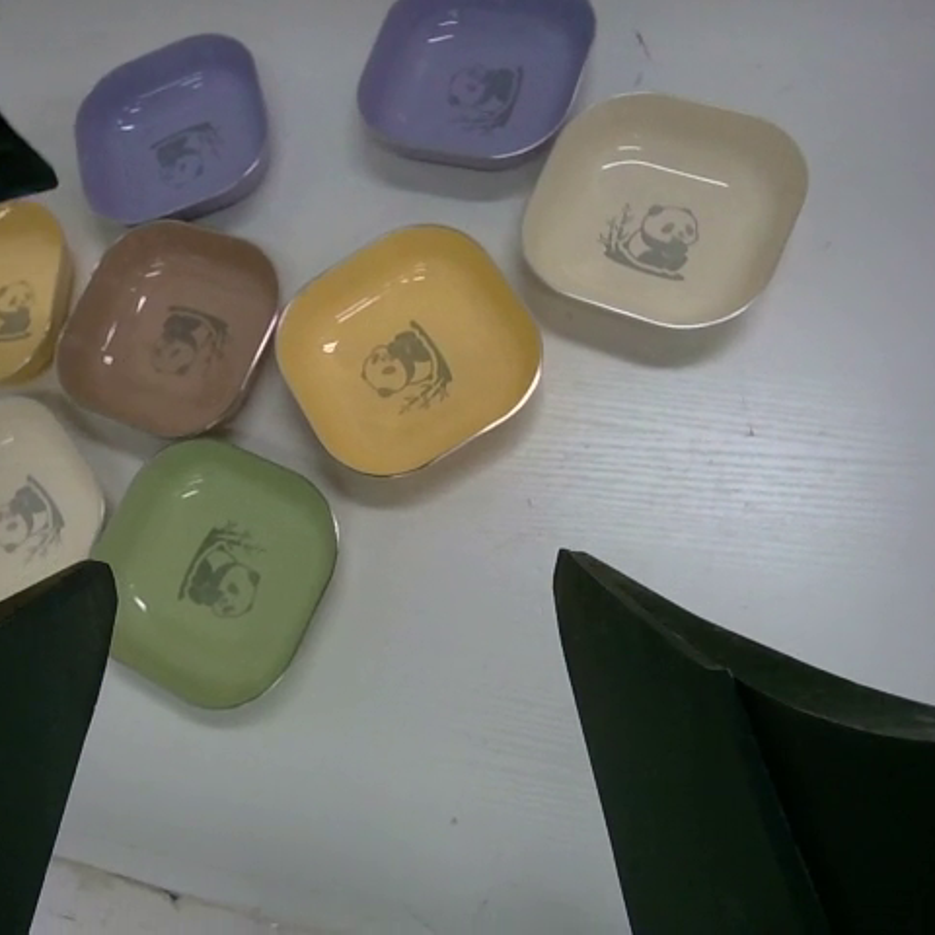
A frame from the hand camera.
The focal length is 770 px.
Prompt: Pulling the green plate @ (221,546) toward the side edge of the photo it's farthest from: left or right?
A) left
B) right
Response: B)

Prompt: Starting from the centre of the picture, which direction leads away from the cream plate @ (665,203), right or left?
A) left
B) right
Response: A)

